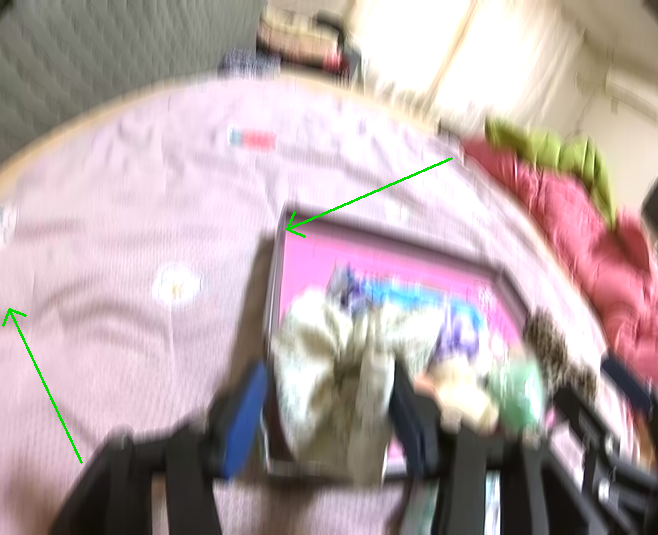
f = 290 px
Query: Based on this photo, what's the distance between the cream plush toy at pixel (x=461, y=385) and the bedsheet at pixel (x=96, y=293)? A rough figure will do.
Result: 26 cm.
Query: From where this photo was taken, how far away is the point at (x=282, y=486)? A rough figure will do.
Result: 11 cm.
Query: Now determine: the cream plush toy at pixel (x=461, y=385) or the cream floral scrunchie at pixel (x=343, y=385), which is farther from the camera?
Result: The cream plush toy.
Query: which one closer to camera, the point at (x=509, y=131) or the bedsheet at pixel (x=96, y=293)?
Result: The bedsheet at pixel (x=96, y=293).
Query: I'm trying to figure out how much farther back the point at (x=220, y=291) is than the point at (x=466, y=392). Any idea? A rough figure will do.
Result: 5 cm.
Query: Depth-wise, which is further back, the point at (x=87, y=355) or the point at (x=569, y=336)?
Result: The point at (x=569, y=336).
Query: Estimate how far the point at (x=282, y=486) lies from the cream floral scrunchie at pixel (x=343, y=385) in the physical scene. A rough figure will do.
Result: 7 cm.
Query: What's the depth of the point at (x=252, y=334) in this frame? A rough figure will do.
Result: 19 cm.
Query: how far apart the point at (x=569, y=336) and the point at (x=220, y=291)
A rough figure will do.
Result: 52 cm.
